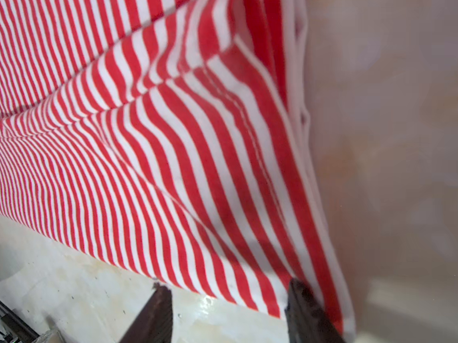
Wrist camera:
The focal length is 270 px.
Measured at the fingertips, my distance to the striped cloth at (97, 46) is 11 cm.
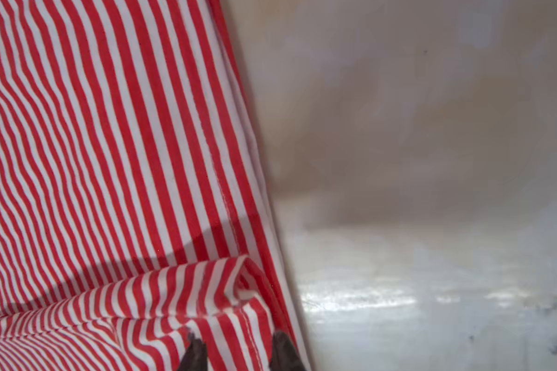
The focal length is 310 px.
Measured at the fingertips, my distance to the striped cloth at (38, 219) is 14 cm.
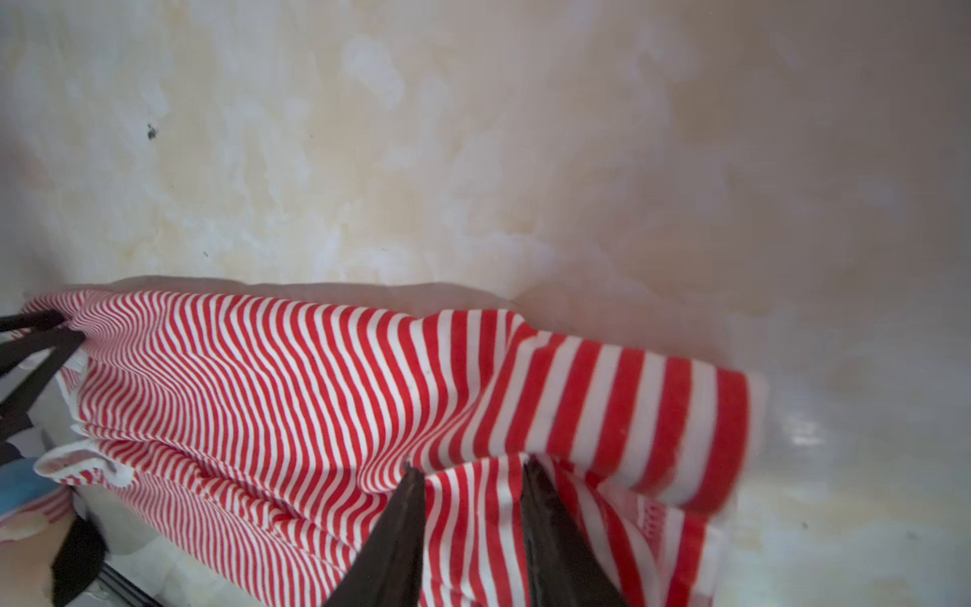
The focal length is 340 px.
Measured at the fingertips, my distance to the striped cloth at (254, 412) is 13 cm.
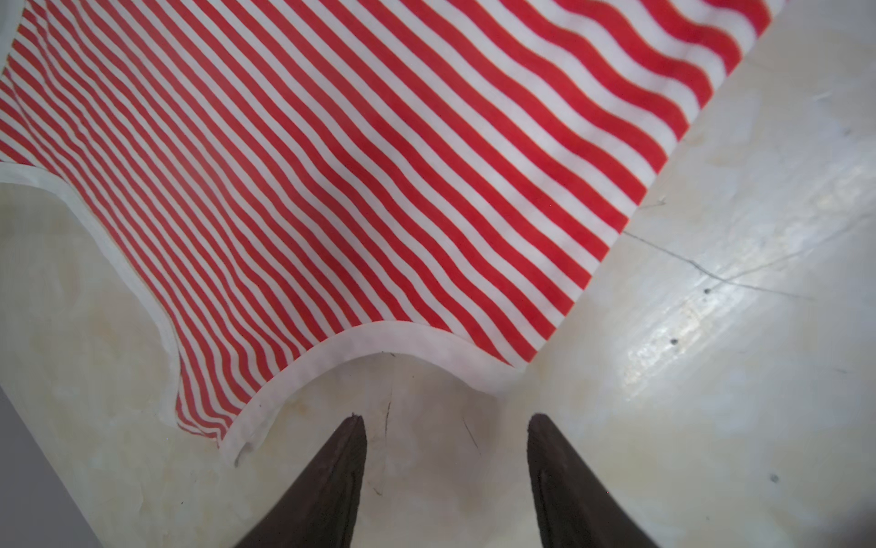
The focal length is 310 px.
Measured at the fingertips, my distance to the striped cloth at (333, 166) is 11 cm.
